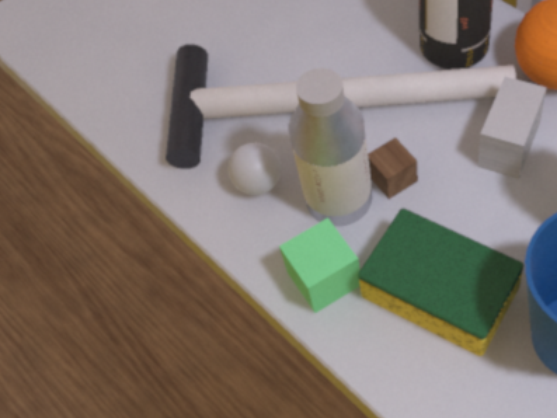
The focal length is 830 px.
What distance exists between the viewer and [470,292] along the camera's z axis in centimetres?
54.1

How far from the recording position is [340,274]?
1.857 feet

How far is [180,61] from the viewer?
27.79 inches

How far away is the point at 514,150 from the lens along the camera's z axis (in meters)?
0.596

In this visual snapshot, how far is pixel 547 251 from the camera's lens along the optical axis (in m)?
0.508

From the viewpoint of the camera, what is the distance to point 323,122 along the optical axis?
1.759ft

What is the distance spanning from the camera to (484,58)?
2.270 feet
